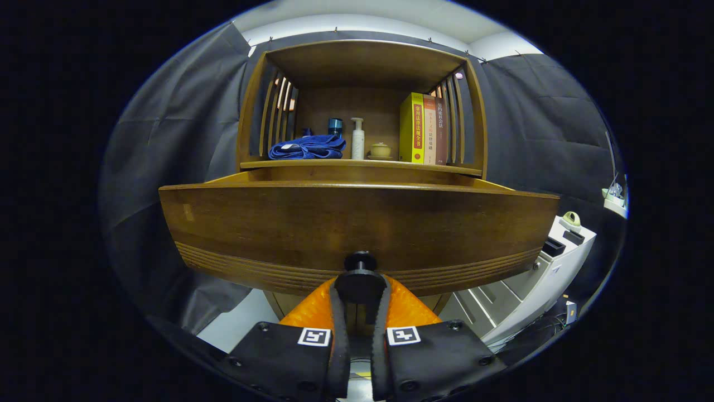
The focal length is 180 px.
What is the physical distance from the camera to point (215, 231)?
14.6cm

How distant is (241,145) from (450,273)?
49.6 cm

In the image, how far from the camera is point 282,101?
0.545 m

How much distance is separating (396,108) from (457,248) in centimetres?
81.3

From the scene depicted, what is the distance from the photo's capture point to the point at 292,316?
7.4 cm

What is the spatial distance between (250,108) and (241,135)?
0.308 feet

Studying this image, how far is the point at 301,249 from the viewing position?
0.494 ft

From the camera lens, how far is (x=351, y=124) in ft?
2.483

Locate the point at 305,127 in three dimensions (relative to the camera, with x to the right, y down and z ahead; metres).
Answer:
(-0.271, -0.419, 0.757)

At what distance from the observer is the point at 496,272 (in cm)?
16.4

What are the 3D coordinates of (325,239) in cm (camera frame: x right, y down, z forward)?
(-3.1, 3.5, 14.8)

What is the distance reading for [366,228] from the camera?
14.5 centimetres

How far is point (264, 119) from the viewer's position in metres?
0.474
